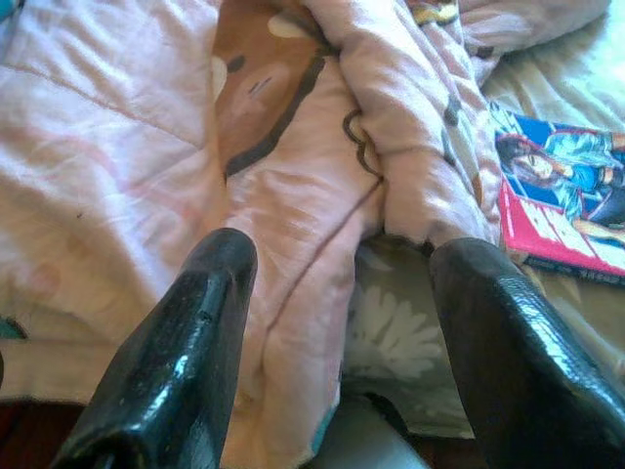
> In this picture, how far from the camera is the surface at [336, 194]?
8 inches.
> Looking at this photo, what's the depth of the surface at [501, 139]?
13 inches.
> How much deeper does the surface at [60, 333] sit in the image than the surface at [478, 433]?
6 inches.
